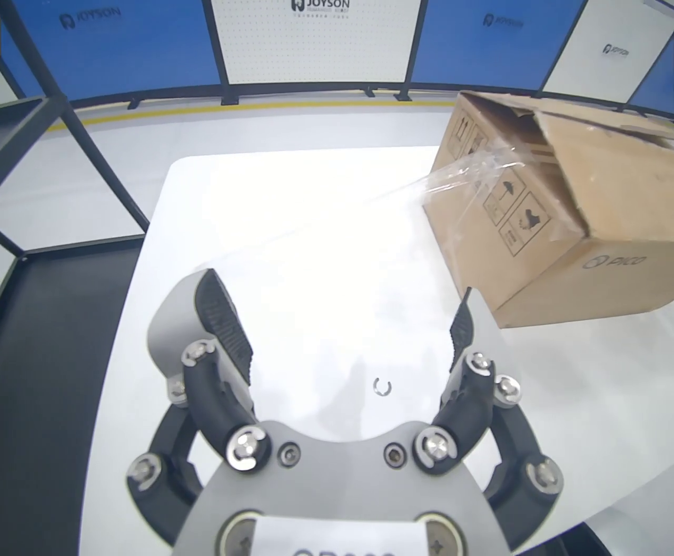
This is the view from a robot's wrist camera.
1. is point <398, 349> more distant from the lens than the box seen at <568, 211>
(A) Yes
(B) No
A
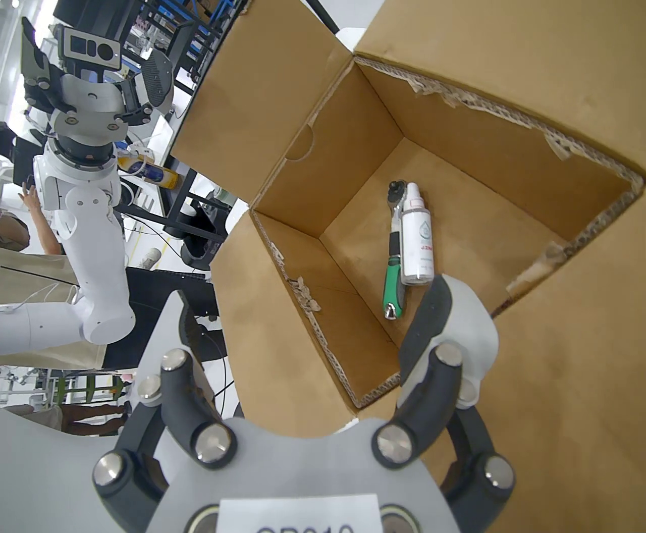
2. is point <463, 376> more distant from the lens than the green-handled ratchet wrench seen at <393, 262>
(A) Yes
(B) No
B
